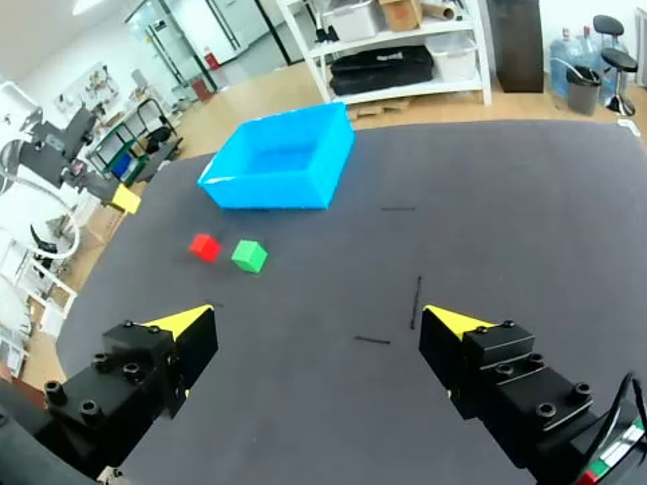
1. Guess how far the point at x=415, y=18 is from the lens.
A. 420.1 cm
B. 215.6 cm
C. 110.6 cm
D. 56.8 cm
C. 110.6 cm
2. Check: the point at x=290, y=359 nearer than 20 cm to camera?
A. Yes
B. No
B. No
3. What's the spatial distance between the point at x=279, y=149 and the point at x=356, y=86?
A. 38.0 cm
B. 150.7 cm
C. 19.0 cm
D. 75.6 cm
B. 150.7 cm
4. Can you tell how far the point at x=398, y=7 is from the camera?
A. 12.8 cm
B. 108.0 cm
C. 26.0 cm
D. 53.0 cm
B. 108.0 cm
